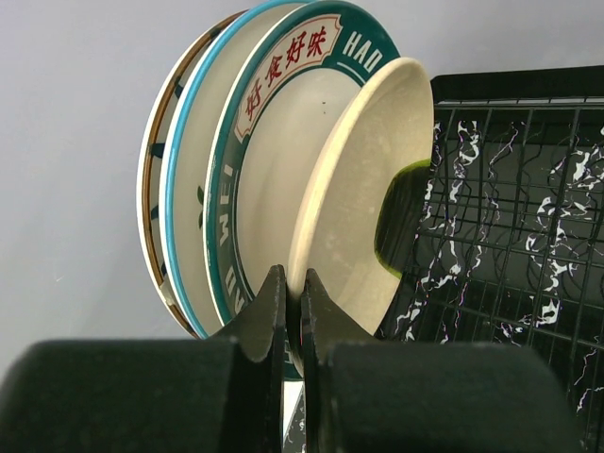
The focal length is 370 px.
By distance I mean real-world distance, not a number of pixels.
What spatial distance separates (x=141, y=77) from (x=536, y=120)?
473 millimetres

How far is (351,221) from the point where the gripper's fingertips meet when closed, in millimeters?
61

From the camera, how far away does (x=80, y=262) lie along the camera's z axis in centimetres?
30.6

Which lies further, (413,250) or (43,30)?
(413,250)

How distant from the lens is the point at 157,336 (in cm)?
38.0

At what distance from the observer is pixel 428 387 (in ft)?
0.103

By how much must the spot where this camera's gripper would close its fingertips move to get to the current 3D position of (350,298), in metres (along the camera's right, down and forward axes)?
(0.029, 0.020, 0.062)

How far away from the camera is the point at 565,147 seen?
0.447 metres

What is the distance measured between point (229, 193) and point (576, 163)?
460 mm

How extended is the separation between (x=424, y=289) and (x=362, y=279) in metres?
0.273

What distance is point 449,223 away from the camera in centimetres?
47.9

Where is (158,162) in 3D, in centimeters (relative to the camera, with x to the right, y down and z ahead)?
(-5.8, -2.7, 14.7)

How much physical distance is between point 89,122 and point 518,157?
1.588 feet

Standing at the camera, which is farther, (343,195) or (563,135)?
(563,135)

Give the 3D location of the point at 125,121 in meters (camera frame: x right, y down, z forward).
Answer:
(-0.153, -0.093, 0.314)

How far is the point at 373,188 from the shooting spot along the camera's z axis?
0.676ft

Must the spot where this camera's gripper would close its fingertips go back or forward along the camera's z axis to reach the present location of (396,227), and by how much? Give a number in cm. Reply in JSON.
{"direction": "forward", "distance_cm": 7.5}

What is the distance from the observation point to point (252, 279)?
17.6 cm

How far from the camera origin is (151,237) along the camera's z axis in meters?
0.152

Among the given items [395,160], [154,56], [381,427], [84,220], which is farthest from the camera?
[154,56]

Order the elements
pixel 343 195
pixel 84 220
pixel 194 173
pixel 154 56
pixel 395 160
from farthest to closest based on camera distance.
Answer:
pixel 154 56
pixel 84 220
pixel 395 160
pixel 343 195
pixel 194 173

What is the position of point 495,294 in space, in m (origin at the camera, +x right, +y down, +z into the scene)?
(0.222, 0.075, 0.421)

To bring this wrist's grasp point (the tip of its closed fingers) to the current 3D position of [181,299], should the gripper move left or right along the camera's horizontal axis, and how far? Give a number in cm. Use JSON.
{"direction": "left", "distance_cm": 4.8}

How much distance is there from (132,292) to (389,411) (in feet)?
1.197

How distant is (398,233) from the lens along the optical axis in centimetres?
22.5

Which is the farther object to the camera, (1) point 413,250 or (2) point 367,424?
(1) point 413,250

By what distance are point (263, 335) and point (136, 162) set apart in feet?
0.978
